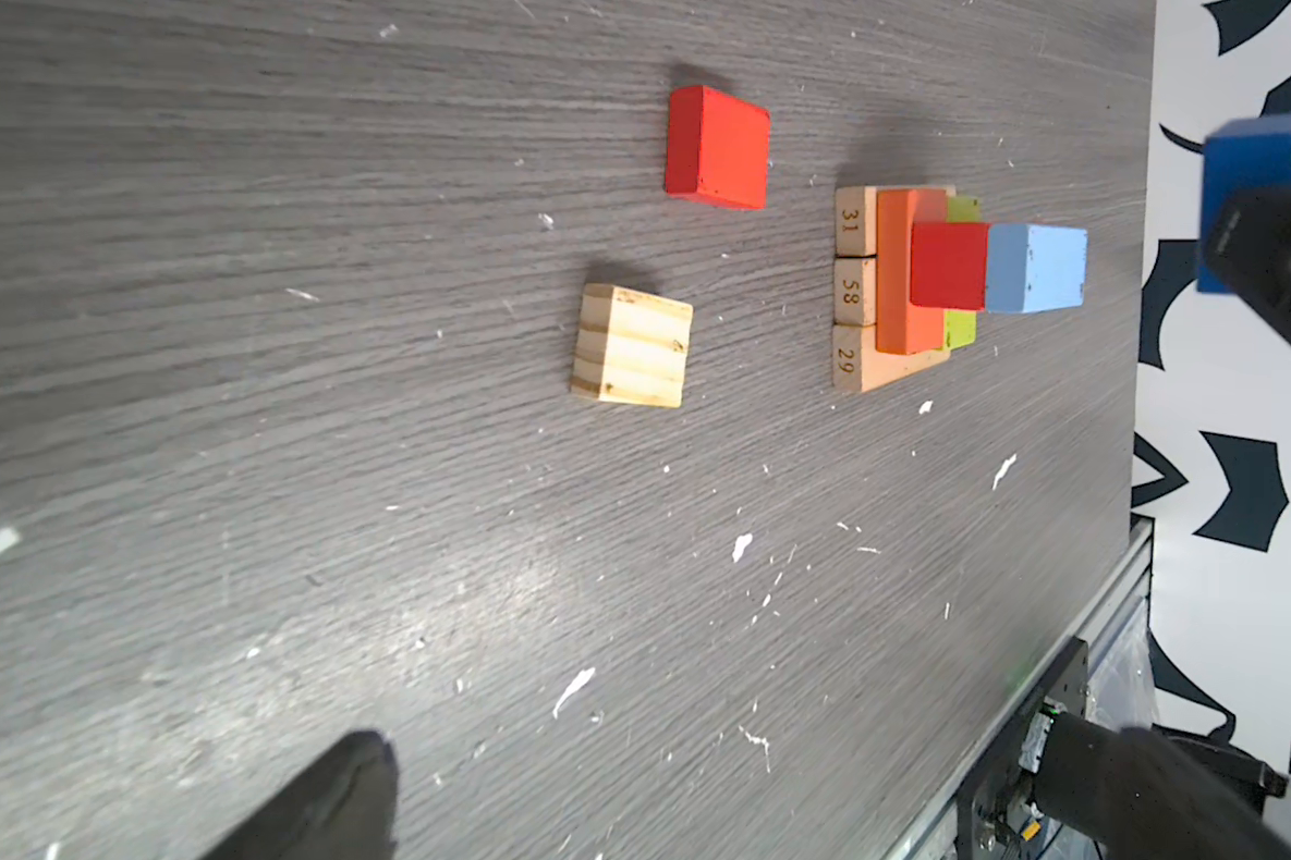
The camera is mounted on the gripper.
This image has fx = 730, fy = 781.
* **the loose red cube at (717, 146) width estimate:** 3.2 cm.
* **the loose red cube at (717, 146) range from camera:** 21.5 cm.
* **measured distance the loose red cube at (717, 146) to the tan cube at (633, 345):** 6.1 cm.
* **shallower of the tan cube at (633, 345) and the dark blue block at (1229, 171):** The dark blue block.
